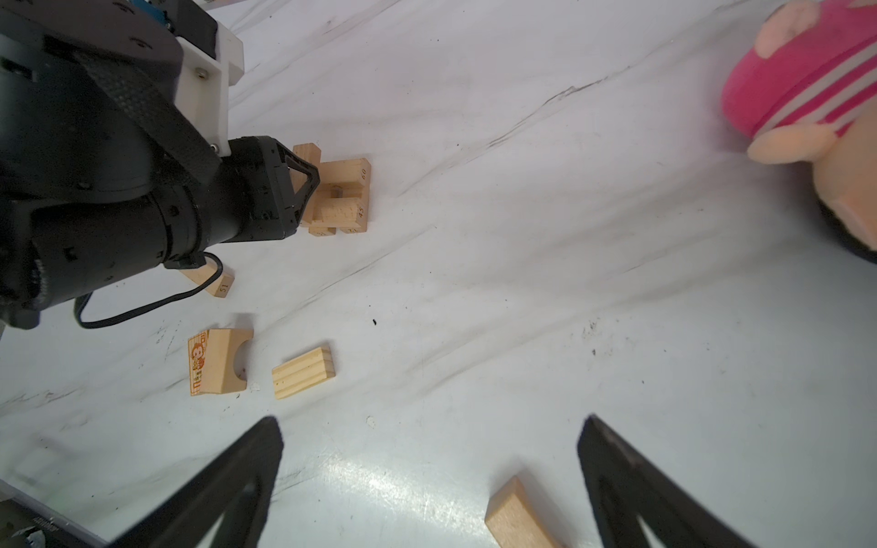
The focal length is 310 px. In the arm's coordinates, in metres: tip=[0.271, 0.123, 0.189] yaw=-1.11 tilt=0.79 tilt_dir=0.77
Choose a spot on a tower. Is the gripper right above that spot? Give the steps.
Tower: pixel (341, 195)
Spot straight below the gripper: (488, 381)
Offset right in the image: about -0.143 m
Offset up in the image: about 0.176 m
Image right, in the arm's axes = (cos(yaw), sin(yaw)) = (cos(-1.11), sin(-1.11)) = (0.445, -0.896)
Image up, in the arm's axes = (-sin(yaw), cos(yaw)) = (0.896, 0.445)
Move = offset right * image right + offset up * image up = -0.143 * (0.445, -0.896) + 0.176 * (0.896, 0.445) = (0.094, 0.206) m
New position = tip + move = (0.271, 0.123) + (0.094, 0.206) = (0.365, 0.329) m
Distance to move = sqrt(0.094^2 + 0.206^2) = 0.226 m
Lined up (within 0.02 m)? 0.226 >= 0.02, so no
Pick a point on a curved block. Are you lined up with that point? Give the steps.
Curved block: pixel (517, 518)
Spot straight below the gripper: (488, 381)
Offset right in the image: about 0.018 m
Offset up in the image: about -0.077 m
Image right, in the arm's axes = (cos(yaw), sin(yaw)) = (cos(-1.11), sin(-1.11)) = (0.445, -0.896)
Image up, in the arm's axes = (-sin(yaw), cos(yaw)) = (0.896, 0.445)
Move = offset right * image right + offset up * image up = 0.018 * (0.445, -0.896) + (-0.077) * (0.896, 0.445) = (-0.061, -0.050) m
New position = tip + move = (0.271, 0.123) + (-0.061, -0.050) = (0.210, 0.073) m
Distance to move = sqrt((-0.061)^2 + (-0.050)^2) = 0.079 m
Lined up (within 0.02 m)? 0.079 >= 0.02, so no
